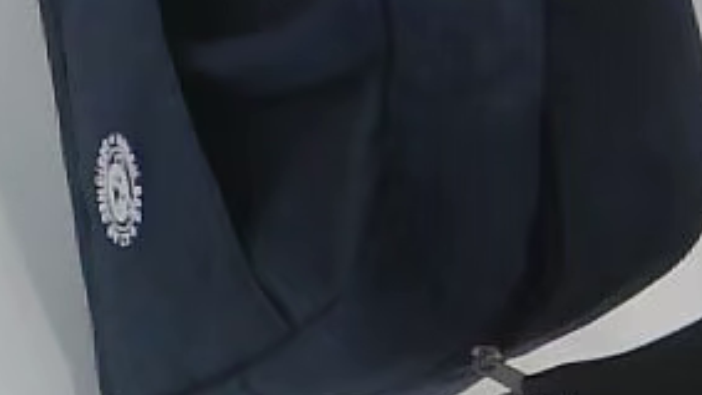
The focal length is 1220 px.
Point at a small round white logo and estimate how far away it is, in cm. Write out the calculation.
Position in the image: (117, 175)
Edge pixels: (117, 135), (117, 244)
Size in pixels = 244 - 135 = 109 px
Actual size ≈ 3.2 cm
Depth = focal length * actual size / size in pixels = 1220 * 3.2 / 109 = 35.8 cm
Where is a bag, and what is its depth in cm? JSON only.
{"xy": [442, 93], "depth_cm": 25.5}
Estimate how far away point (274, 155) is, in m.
0.295
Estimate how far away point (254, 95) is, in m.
0.305
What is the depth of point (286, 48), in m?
0.290
